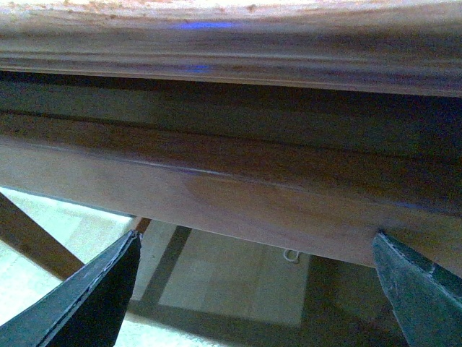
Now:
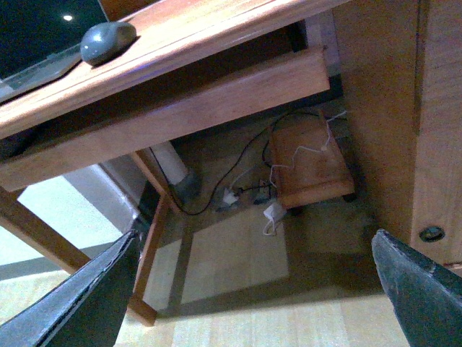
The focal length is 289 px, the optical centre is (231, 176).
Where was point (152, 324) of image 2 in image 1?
hidden
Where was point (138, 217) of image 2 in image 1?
hidden
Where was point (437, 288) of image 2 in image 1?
on the gripper
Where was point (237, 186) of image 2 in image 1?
hidden
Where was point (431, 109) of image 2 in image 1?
out of view
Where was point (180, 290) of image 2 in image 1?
[161, 286]
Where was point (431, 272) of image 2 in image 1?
on the gripper
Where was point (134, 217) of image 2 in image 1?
hidden
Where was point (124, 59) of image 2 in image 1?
out of view
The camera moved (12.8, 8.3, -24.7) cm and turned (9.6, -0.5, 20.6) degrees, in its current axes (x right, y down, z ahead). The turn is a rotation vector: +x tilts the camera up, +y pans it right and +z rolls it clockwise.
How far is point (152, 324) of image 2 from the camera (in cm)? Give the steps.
Match in image 1: hidden, so can't triangulate
Depth ~ 92.0 cm
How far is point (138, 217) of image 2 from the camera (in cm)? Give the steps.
Match in image 1: hidden, so can't triangulate
Depth ~ 108.9 cm
